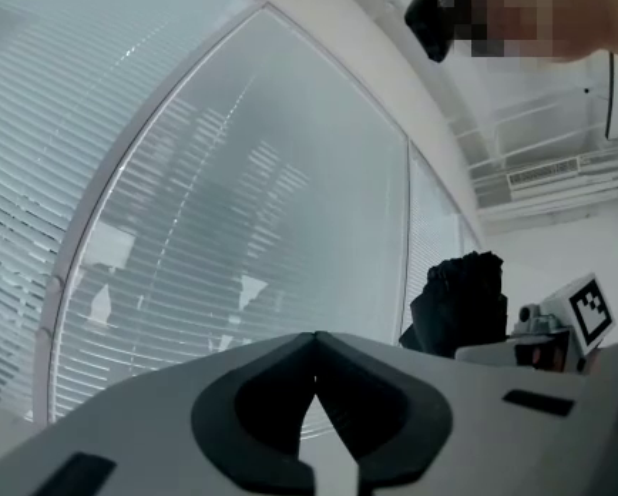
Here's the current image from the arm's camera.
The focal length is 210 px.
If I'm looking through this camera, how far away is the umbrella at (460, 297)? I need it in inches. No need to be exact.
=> Approx. 8 inches.
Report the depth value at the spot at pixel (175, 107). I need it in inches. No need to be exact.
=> Approx. 17 inches.
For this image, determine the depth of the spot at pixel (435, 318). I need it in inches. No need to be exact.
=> Approx. 8 inches.
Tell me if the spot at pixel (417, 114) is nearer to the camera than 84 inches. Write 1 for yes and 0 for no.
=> 1
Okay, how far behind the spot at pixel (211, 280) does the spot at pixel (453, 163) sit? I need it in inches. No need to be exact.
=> Approx. 58 inches.
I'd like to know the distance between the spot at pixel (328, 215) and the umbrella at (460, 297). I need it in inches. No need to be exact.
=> Approx. 21 inches.
